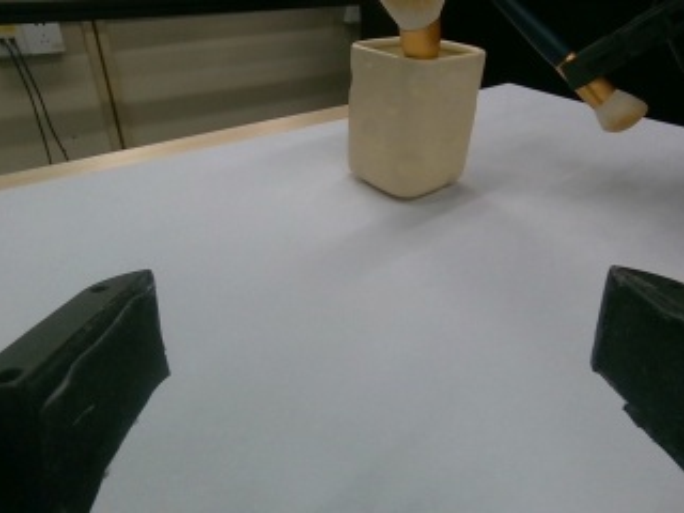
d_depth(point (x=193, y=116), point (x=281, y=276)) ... 51.0 inches
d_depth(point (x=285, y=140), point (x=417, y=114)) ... 5.9 inches
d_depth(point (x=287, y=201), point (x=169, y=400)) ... 6.4 inches
